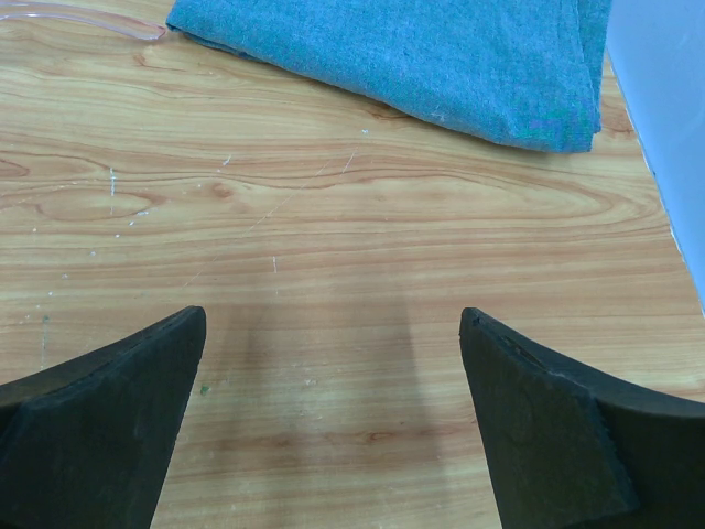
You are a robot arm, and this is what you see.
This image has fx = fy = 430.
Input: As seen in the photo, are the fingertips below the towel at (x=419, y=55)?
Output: yes
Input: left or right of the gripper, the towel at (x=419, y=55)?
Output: right
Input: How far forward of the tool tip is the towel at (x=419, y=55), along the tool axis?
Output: 6.1 inches
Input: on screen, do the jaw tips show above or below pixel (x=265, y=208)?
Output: below
